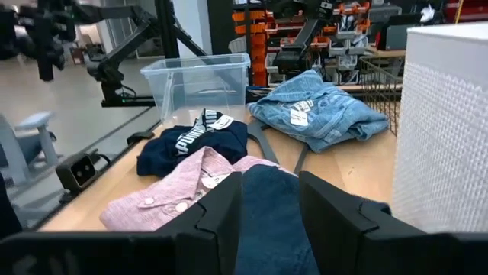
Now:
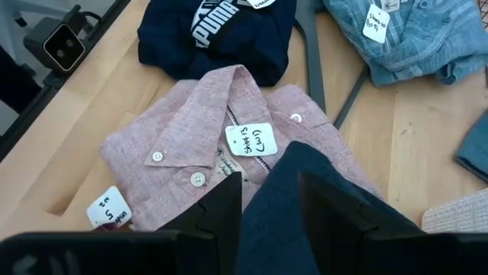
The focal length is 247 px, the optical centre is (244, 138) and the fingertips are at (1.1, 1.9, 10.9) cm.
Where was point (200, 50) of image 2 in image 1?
[181, 155]
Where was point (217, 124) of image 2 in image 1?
[195, 176]
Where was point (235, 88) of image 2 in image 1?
[206, 159]
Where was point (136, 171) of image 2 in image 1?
[131, 216]
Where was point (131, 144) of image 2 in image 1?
[129, 201]
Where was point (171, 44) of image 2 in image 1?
[161, 156]
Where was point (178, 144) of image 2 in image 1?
[166, 191]
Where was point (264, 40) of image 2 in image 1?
[227, 142]
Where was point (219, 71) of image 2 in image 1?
[194, 153]
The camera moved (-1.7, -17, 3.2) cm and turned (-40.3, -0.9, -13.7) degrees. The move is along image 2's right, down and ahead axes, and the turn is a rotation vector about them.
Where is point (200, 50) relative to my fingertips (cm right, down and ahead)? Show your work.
Match in image 1: (181, 155)
Lens distortion: small
Corrected for the turn = (181, 155) rotated by (40.3, 0.9, 13.7) degrees = (192, -63)
Shift in y = -63 - 50 = -113 px
Pixels from centre = -63 - 138 = -201 px
Depth = (focal length * move down - pixels from centre * move ahead) / shift = (247 * (-17) - (-201) * 3.2) / (-113) = (-4199 - (-643.2)) / (-113) = -3555.8 / (-113) = 31.5 cm
Right of the camera: about -5.7 cm
Down from the camera: about -11.4 cm
From the fingertips = (right, down, depth) - fingertips = (-5.7, -11.4, 31.5) - (1.1, 1.9, 10.9) = (-6.8, -13.3, 20.6) cm
Would the fingertips close on that exact spot? no
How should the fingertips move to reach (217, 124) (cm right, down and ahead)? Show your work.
Match in image 1: (195, 176)
Lens distortion: small
Corrected for the turn = (195, 176) rotated by (40.3, 0.9, 13.7) degrees = (206, -28)
Shift in y = -28 - 124 = -152 px
Pixels from centre = -28 - 138 = -166 px
Depth = (focal length * move down - pixels from centre * move ahead) / shift = (247 * (-17) - (-166) * 3.2) / (-152) = (-4199 - (-531.2)) / (-152) = -3667.8 / (-152) = 24.1 cm
Right of the camera = (x - centre x) * depth / focal length = (217 - 244) * 24.1 / 247 = -2.6 cm
Down from the camera = (y - centre y) * depth / focal length = (124 - 138) * 24.1 / 247 = -1.4 cm
From the fingertips = (right, down, depth) - fingertips = (-2.6, -1.4, 24.1) - (1.1, 1.9, 10.9) = (-3.7, -3.3, 13.2) cm
Would the fingertips close on that exact spot? no
